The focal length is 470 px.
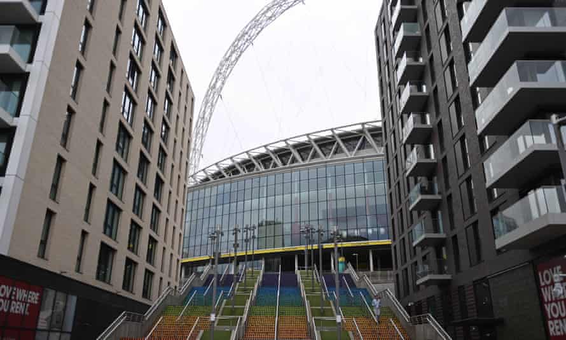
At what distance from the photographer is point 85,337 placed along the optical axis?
26.1 meters

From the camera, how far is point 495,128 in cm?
2255

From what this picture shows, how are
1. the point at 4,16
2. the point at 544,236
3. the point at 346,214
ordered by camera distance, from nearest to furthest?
1. the point at 544,236
2. the point at 4,16
3. the point at 346,214

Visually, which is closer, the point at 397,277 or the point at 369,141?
the point at 397,277

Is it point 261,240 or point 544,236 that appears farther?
point 261,240

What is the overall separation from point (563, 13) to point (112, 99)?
25.9 m

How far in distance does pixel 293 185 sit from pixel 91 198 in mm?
48032

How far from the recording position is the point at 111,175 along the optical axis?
3159 cm

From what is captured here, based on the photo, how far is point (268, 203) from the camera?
247 feet

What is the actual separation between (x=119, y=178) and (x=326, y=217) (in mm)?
41194

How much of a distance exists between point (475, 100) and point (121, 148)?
2362cm

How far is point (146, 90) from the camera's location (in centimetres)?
3841

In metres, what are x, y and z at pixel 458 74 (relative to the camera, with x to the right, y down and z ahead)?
(10.65, -5.76, 28.55)

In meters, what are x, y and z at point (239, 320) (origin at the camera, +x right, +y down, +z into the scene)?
(-2.45, 8.45, 26.50)

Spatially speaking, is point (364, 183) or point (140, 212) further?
point (364, 183)

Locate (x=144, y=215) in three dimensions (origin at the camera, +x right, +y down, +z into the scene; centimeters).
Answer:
(-1107, 364, 3775)

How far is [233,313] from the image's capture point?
108 feet

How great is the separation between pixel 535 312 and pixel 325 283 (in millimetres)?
27488

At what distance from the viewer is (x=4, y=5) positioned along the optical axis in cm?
2234

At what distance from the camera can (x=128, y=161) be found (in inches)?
1362

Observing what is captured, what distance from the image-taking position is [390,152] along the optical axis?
4581 cm

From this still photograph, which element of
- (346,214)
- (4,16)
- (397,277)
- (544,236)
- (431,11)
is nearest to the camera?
(544,236)

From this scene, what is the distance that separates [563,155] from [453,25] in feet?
61.3
